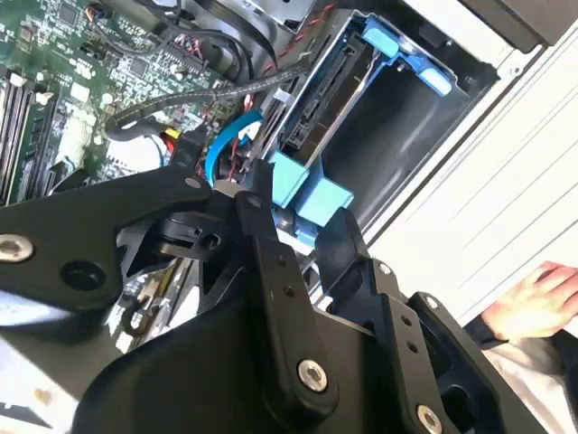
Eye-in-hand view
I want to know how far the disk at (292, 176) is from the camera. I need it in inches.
approx. 7 in

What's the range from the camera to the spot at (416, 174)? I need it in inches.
approx. 7 in

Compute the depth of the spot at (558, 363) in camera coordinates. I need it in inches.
approx. 28 in

